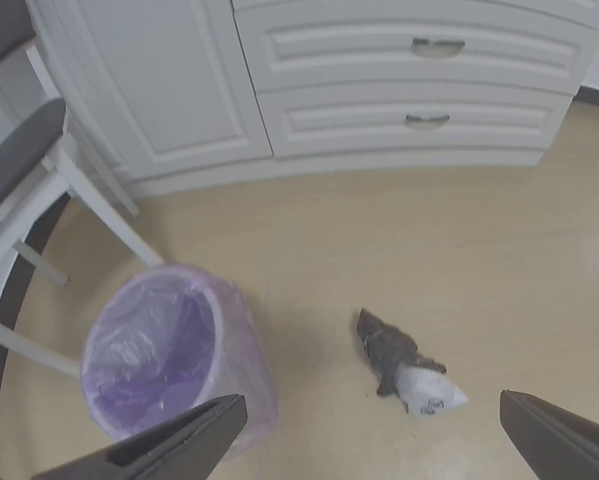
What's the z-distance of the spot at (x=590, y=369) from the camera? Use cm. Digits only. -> 32.0
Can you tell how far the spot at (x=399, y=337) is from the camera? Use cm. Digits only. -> 40.1
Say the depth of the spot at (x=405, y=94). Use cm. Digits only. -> 55.9
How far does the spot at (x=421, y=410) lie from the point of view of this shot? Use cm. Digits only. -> 36.2
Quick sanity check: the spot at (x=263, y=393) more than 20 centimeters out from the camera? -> yes
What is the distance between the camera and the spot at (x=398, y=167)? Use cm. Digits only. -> 75.1
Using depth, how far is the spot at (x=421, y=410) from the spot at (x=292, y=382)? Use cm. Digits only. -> 23.9
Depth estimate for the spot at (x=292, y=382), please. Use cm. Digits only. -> 48.3
